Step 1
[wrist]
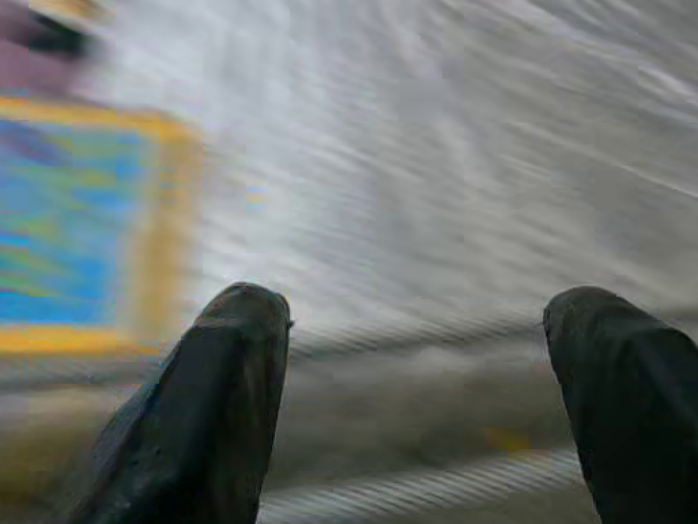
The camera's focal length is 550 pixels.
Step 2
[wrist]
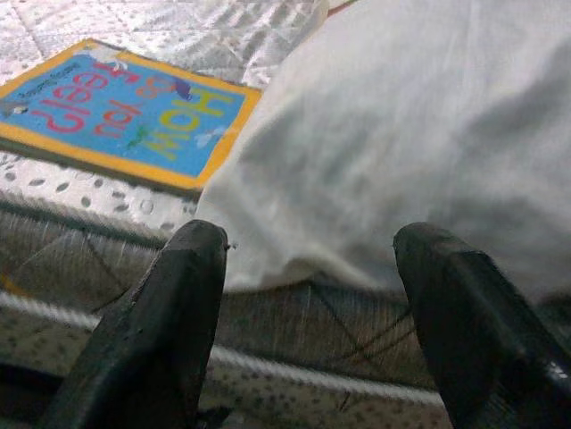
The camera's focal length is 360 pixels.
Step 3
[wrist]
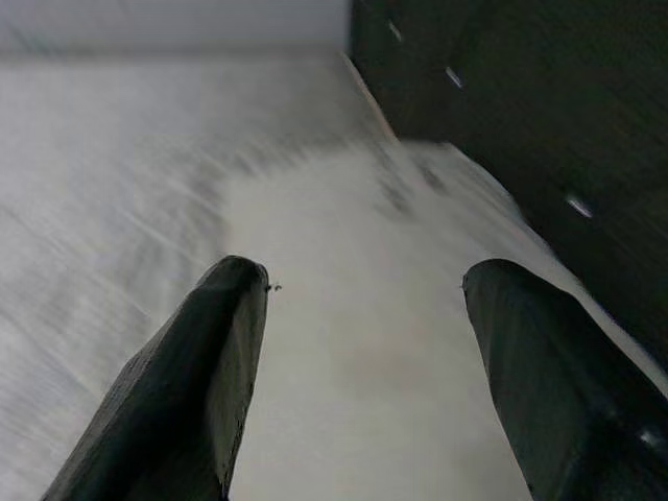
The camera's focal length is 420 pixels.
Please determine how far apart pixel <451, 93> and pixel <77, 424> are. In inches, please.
About 21.5 inches
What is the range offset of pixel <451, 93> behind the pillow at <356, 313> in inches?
About 11.1 inches
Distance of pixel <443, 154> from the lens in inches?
About 15.7 inches
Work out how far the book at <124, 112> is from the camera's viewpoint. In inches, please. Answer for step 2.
About 11.8 inches
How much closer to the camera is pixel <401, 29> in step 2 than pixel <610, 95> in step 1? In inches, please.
8.7 inches
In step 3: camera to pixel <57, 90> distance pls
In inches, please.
About 35.3 inches
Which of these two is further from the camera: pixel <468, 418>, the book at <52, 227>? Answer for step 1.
The book at <52, 227>
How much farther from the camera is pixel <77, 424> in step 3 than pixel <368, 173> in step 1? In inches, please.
2.6 inches
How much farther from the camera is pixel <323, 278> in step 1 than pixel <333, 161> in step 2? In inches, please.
3.3 inches
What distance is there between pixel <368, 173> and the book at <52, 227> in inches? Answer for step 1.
About 6.3 inches
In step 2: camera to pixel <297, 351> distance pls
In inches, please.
About 8.9 inches
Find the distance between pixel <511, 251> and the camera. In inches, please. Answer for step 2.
About 6.2 inches
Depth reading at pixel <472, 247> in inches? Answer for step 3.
About 11.5 inches
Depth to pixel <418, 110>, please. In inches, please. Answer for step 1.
About 14.6 inches
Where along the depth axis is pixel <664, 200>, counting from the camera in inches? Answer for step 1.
About 12.0 inches
